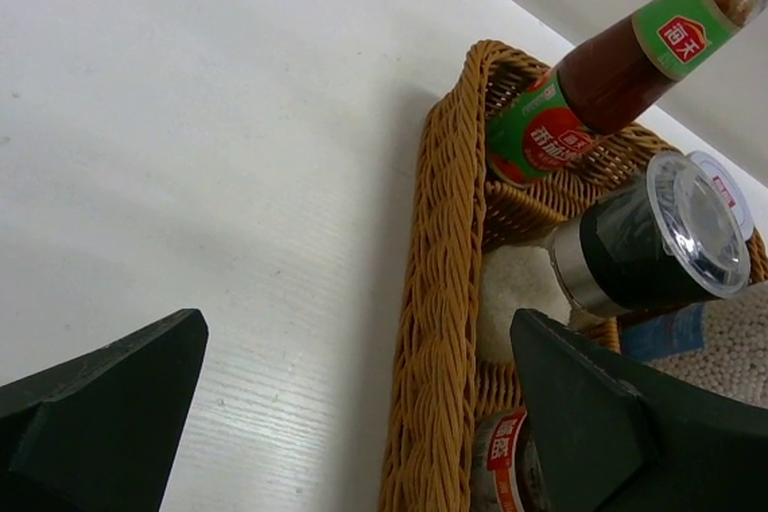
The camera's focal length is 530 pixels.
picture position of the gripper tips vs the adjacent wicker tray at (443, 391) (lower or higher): higher
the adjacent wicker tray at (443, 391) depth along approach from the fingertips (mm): 14
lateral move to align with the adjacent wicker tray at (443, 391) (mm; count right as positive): +34
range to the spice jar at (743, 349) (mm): 241
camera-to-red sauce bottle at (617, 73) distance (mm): 267
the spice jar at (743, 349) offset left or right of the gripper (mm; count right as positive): +177
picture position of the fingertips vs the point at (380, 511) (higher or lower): higher
